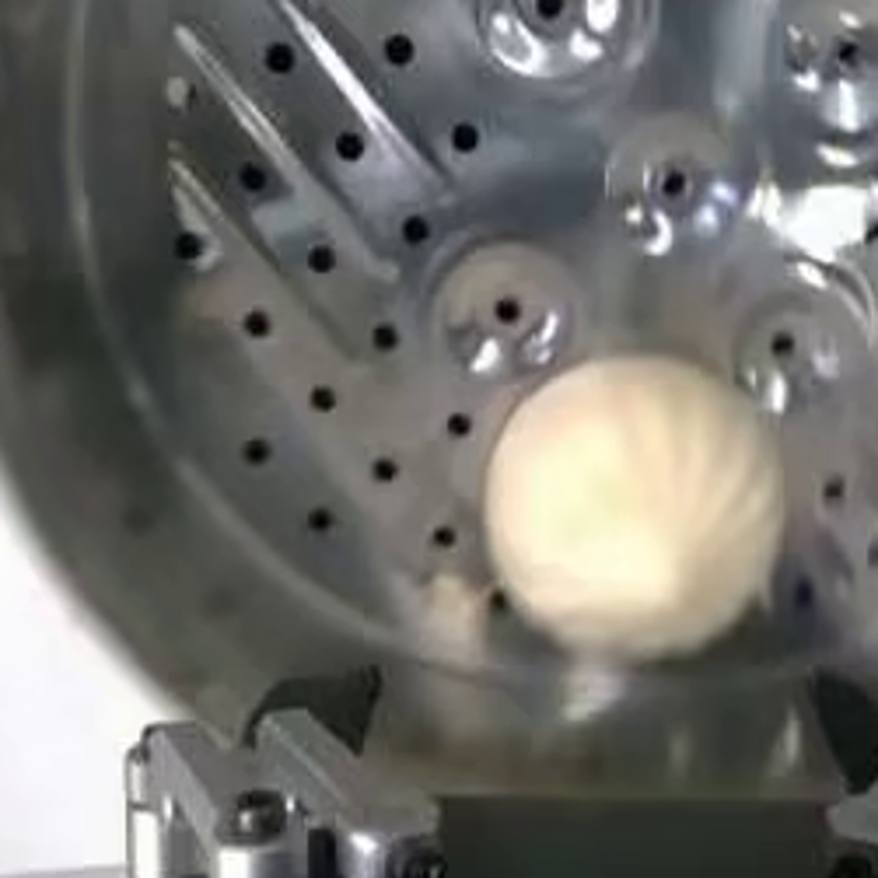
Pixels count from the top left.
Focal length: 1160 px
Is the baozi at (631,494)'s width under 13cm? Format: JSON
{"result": true}
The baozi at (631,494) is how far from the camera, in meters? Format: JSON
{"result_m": 0.26}
